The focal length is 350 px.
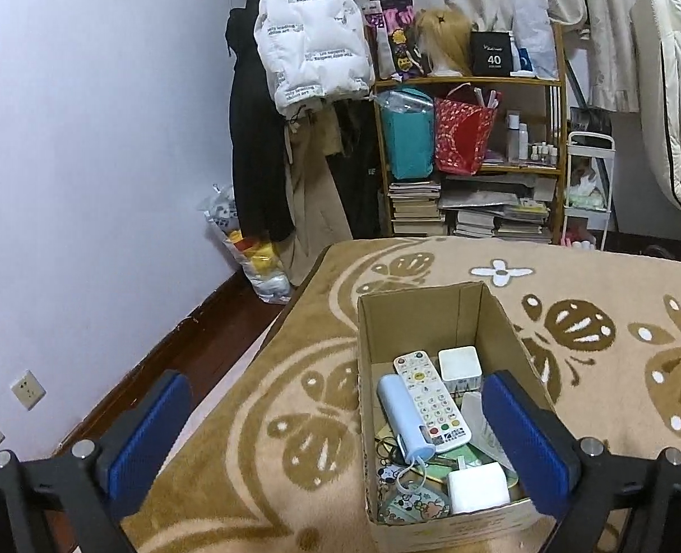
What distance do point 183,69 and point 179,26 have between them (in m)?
0.185

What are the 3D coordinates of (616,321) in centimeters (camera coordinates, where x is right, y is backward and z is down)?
(41.3, -39.3, 6.8)

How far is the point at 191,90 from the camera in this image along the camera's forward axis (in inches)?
41.12

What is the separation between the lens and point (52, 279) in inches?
27.73

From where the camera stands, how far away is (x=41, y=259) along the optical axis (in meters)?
0.668

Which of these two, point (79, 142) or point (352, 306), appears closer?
point (352, 306)

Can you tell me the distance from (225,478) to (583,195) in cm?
134.9

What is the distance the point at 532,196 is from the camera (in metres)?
1.176

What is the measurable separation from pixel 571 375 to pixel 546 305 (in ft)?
0.441

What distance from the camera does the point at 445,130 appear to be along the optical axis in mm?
1036

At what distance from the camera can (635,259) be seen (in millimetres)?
517

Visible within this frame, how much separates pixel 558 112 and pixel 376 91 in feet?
2.214

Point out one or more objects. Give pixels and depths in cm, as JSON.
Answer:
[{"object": "white remote", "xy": [429, 402], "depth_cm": 33.6}, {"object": "open cardboard box", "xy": [420, 297], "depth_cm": 36.9}, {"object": "white block", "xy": [477, 489], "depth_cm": 23.1}, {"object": "white cube charger", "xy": [461, 365], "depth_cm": 36.2}]

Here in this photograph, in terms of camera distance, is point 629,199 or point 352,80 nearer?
point 352,80

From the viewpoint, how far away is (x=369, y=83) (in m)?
0.909

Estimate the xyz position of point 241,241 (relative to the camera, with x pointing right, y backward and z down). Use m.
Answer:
(-0.353, -1.202, -0.126)

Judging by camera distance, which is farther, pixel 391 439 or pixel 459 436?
pixel 391 439

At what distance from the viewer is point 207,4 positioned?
0.988 metres
